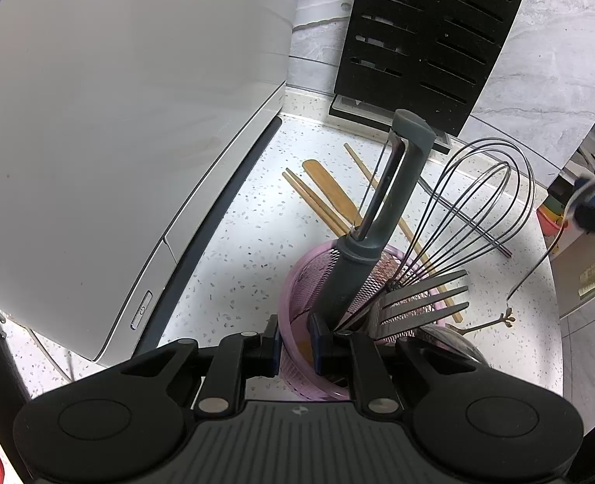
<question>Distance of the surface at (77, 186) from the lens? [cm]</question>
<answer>approximately 9.4 centimeters</answer>
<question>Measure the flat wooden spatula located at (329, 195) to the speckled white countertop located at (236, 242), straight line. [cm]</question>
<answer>approximately 11.3 centimeters</answer>
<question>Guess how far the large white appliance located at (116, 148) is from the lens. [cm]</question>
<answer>approximately 11.2 centimeters</answer>
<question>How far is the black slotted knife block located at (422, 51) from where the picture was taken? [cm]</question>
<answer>approximately 23.7 centimeters</answer>
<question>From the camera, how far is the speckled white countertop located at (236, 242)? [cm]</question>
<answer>approximately 26.7 centimeters</answer>
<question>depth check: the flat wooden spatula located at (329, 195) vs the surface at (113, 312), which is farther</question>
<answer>the flat wooden spatula located at (329, 195)</answer>
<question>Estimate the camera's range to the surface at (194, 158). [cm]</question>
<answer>approximately 19.5 centimeters</answer>
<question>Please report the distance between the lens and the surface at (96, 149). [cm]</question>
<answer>approximately 9.9 centimeters</answer>
